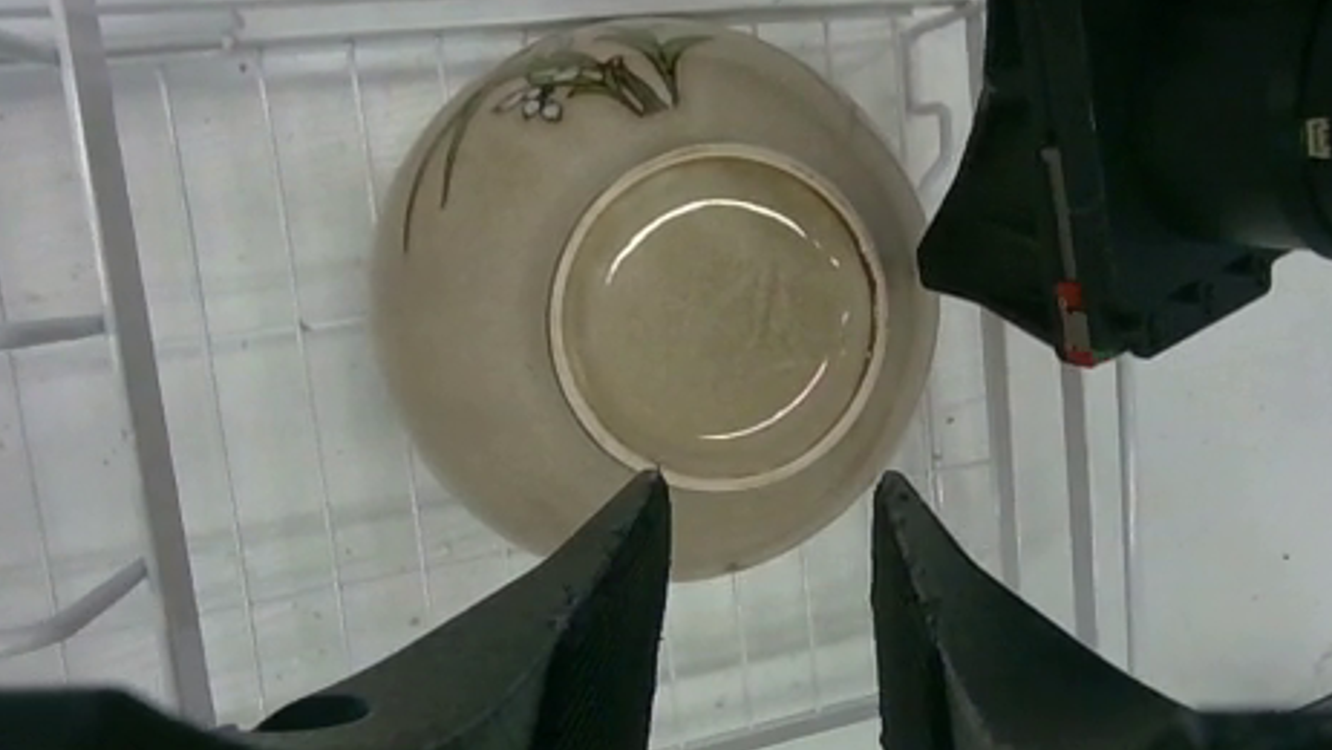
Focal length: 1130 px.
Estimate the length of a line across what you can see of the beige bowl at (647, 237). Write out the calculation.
Real span ~ 16.6 cm
Opposite edges: (376, 248), (933, 341)
Apparent span = sqrt((933 - 376)**2 + (341 - 248)**2) = 565 px
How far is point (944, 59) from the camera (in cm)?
45.3
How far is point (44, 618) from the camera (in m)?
0.366
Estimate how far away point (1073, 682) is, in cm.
8.6
